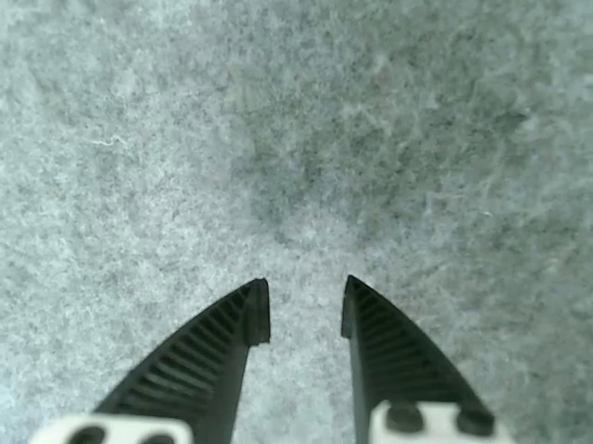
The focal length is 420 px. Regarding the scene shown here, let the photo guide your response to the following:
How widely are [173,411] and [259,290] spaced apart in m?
0.051

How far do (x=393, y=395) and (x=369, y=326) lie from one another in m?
0.026

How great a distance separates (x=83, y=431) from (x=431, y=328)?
0.522 feet

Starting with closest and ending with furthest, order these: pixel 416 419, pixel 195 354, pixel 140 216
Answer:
pixel 416 419 → pixel 195 354 → pixel 140 216

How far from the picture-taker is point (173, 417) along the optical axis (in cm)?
7.9

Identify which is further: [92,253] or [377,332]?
[92,253]

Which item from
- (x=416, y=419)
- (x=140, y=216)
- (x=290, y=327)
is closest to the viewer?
(x=416, y=419)

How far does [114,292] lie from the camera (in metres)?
0.166

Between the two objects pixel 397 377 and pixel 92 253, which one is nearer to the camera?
pixel 397 377

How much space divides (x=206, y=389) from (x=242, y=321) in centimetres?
2.9

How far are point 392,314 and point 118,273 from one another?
10.7 cm

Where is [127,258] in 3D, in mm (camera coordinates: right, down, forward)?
(-64, 13, 162)

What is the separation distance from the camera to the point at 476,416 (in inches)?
2.99

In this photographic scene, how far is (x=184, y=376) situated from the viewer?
0.091 m

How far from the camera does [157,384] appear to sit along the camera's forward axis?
8.8 cm

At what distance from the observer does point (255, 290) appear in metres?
0.127

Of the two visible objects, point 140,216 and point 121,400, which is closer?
point 121,400

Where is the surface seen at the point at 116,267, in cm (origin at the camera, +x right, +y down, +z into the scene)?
(-6.9, 1.7, 16.3)

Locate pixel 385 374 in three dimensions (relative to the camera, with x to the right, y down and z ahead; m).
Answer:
(0.020, 0.033, 0.091)

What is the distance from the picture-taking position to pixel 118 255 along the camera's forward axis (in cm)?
16.1

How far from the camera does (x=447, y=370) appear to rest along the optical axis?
91 mm

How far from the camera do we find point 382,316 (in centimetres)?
11.4

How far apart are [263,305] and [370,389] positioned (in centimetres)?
5.0
